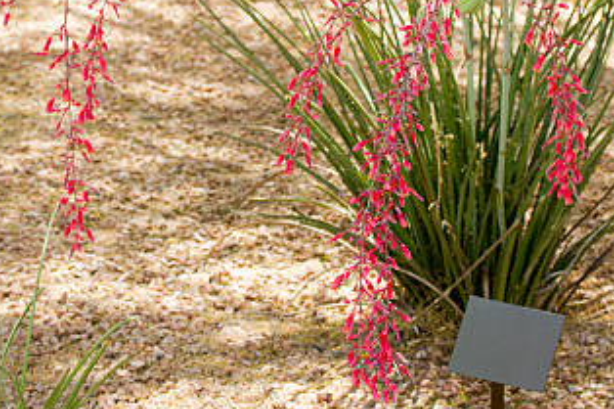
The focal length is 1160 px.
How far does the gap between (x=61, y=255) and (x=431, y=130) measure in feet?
2.98

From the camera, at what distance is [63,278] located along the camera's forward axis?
2457 mm

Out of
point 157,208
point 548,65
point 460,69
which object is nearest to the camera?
point 548,65

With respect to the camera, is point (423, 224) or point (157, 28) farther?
point (157, 28)

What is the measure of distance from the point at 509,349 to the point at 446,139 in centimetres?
43

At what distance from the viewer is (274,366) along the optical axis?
223 centimetres

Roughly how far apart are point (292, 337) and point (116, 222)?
0.57 metres

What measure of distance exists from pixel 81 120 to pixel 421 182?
820mm

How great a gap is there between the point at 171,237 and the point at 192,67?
33.9 inches

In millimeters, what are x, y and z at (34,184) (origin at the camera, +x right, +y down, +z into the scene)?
(-654, -47, 2769)

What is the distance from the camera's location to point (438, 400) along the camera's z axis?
2.16 metres

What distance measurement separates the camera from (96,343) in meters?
2.12

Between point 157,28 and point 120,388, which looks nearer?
point 120,388

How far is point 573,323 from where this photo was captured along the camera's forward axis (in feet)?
7.66

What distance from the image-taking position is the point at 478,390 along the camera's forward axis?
2194mm

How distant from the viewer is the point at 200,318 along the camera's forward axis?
2.35 meters

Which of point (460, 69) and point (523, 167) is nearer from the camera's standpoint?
point (523, 167)

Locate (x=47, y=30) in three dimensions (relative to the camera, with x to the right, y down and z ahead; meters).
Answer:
(-0.78, -0.52, 3.45)

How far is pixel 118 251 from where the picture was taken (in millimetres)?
2546

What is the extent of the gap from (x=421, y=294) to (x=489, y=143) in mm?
347

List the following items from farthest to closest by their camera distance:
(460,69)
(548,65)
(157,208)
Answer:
(460,69), (157,208), (548,65)

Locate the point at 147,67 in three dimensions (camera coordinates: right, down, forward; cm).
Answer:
(-46, -39, 330)

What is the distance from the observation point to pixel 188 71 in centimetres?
329
